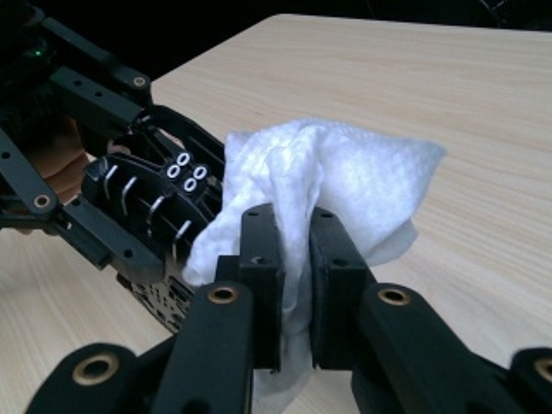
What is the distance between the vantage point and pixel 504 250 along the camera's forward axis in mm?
231

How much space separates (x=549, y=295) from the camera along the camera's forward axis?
0.677ft

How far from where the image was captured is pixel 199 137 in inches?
6.07

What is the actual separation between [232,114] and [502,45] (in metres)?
0.293

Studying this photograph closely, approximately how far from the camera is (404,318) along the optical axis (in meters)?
0.062

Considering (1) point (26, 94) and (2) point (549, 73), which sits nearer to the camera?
(1) point (26, 94)

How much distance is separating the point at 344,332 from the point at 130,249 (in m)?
0.082

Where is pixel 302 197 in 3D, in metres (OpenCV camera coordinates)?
(0.006, -0.002, 0.092)

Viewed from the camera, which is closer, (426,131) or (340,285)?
(340,285)

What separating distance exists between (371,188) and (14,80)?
0.459 ft

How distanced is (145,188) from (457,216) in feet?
0.681

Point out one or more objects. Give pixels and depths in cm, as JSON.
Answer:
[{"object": "wipe", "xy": [332, 181], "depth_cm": 10.2}]

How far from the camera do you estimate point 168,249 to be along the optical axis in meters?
0.130

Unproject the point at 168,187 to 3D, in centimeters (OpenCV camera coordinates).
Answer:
(-3.8, -0.7, 13.0)

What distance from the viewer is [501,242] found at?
235mm

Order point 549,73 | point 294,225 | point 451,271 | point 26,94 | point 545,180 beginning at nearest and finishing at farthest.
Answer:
point 294,225 < point 26,94 < point 451,271 < point 545,180 < point 549,73

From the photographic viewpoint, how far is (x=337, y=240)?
83mm

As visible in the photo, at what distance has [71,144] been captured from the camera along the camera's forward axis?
181 mm
